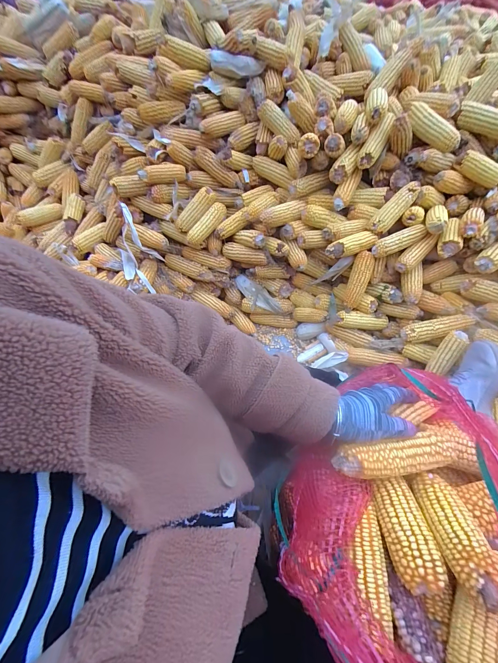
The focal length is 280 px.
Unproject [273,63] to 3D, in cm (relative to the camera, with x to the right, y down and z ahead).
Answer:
(6.2, -68.7, 72.1)

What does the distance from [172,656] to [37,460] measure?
6.46 inches

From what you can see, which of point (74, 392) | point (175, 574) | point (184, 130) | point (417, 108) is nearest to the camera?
point (74, 392)

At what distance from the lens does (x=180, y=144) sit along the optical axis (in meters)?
0.749

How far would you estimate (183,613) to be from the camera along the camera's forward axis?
20.3 cm

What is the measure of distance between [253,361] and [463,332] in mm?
625

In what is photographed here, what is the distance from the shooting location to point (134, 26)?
2.680ft

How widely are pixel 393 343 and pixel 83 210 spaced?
1.038 m

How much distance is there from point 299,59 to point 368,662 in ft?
3.750

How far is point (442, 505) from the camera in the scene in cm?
31.8

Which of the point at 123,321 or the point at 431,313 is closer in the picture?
the point at 123,321

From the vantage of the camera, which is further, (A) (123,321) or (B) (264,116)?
(B) (264,116)

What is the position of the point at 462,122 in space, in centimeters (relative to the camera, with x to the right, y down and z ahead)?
(51.3, -50.2, 67.6)

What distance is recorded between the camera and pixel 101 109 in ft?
2.759

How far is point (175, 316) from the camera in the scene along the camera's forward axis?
325mm

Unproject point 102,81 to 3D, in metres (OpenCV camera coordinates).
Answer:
(-0.412, -0.701, 0.788)

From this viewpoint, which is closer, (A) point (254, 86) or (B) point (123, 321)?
(B) point (123, 321)

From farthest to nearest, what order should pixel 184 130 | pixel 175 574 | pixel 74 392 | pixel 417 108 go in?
1. pixel 184 130
2. pixel 417 108
3. pixel 175 574
4. pixel 74 392

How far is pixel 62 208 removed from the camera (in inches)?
36.40

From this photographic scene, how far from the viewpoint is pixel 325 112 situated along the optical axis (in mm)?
678

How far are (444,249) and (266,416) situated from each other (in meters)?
0.652

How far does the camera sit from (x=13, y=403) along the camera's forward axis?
0.142 m

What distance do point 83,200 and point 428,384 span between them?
106.3 centimetres
